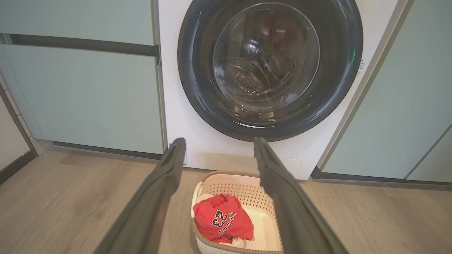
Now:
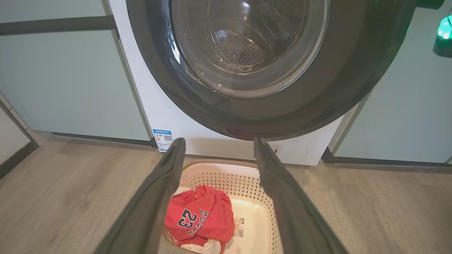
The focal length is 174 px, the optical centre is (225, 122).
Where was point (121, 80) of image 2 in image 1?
[152, 99]
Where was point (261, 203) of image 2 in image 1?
[266, 211]
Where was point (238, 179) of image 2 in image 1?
[248, 190]
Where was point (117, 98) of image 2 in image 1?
[142, 114]
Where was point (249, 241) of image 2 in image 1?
[259, 243]
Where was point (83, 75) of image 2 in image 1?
[115, 91]
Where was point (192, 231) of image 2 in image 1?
[223, 230]
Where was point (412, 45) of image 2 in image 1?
[380, 90]
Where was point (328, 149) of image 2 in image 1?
[317, 166]
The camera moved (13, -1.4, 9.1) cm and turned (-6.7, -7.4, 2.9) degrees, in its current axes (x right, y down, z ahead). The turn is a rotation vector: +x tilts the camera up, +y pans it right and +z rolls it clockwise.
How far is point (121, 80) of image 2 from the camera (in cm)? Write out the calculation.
Same point in image 1: (152, 99)
Lens distortion: small
With the camera's turn undone = (152, 99) rotated by (6.7, 7.4, -2.9) degrees = (174, 82)
Shift in x = 174 - 121 = 53 px
Pixels from centre = 174 - 225 = -51 px
Depth = (focal length × move right - pixels from centre × move ahead) / shift = (174 × 13 - (-51) × 9.1) / 53 = (2262 - (-464.1)) / 53 = 2726.1 / 53 = 51.4 cm
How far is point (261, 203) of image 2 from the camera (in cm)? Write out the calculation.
Same point in image 1: (266, 211)
Lens distortion: small
With the camera's turn undone = (266, 211) rotated by (6.7, 7.4, -2.9) degrees = (292, 187)
Shift in x = 292 - 261 = 31 px
Pixels from centre = 292 - 225 = 67 px
Depth = (focal length × move right - pixels from centre × move ahead) / shift = (174 × 13 - 67 × 9.1) / 31 = (2262 - 609.7) / 31 = 1652.3 / 31 = 53.3 cm
